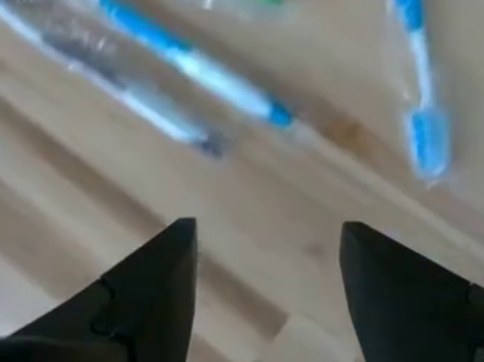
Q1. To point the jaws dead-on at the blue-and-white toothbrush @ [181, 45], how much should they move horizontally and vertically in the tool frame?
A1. Left by 1.4 inches / up by 1.2 inches

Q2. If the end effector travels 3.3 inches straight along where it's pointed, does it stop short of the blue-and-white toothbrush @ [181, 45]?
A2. Yes

